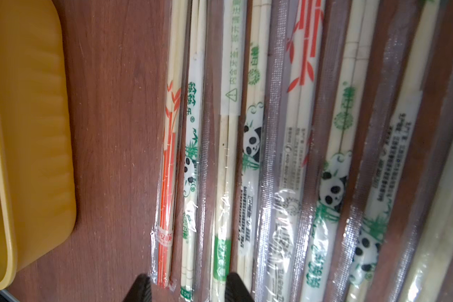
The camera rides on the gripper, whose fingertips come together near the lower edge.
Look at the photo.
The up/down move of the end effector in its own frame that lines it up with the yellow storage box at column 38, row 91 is 4.8 centimeters up.
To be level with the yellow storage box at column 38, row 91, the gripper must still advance 11.4 centimeters.
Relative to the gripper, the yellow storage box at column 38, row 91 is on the left.
